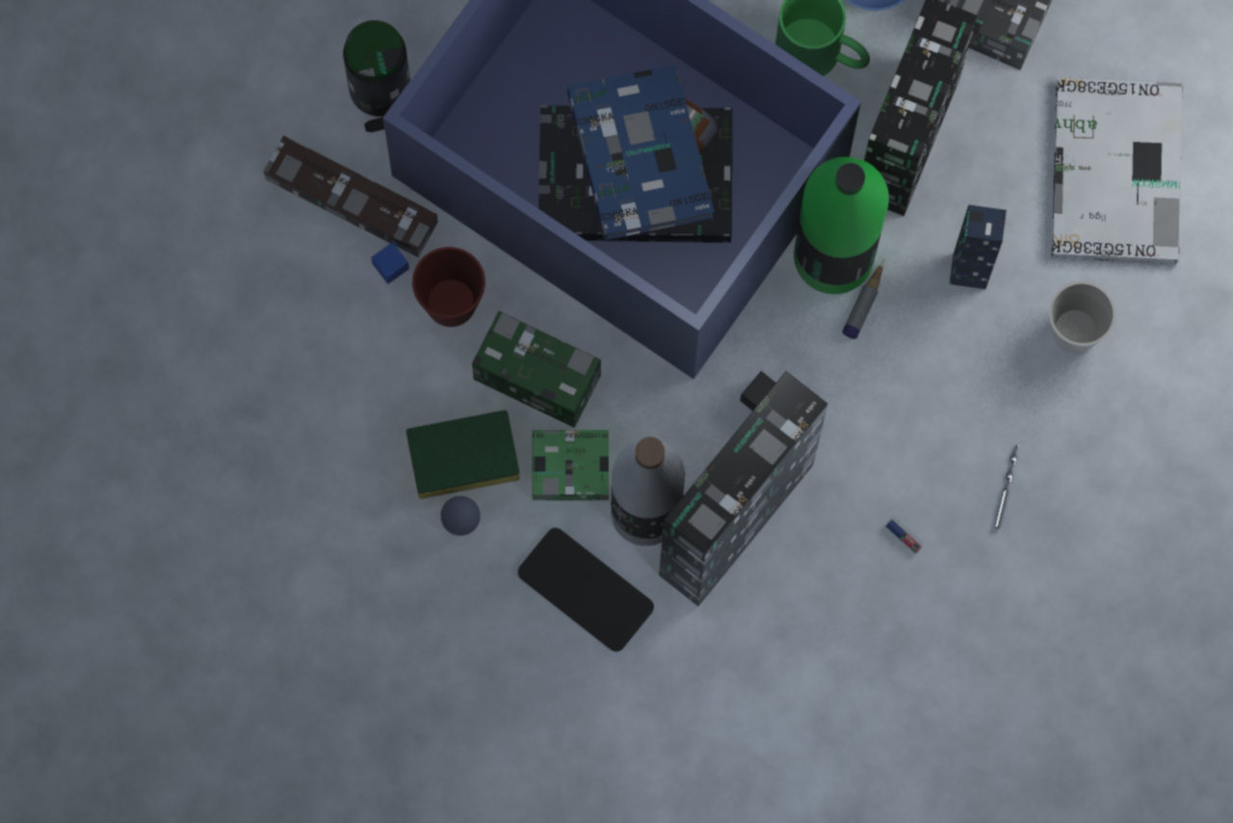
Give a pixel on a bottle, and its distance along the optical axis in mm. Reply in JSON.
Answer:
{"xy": [645, 490], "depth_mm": 4585}

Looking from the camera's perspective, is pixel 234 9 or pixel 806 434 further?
pixel 234 9

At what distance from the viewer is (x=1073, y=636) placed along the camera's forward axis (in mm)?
4778

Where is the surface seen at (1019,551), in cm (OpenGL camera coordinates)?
(43.2, -15.0, -479.8)

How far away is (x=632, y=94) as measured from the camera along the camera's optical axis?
477.9 centimetres

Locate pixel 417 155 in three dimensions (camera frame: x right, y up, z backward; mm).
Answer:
(-210, 270, -4724)

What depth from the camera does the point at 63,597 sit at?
15.680 ft

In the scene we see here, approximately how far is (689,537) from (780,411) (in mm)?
159

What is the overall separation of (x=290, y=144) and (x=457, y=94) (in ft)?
0.620

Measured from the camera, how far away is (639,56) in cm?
491.6

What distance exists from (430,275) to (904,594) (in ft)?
2.013

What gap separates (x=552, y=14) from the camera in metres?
4.925

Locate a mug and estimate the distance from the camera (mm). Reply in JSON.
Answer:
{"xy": [817, 35], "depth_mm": 4921}

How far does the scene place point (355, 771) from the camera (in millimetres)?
4740

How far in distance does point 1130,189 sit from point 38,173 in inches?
46.86

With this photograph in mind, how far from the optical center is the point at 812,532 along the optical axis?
15.751 feet

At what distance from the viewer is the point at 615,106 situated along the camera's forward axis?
4.774 m
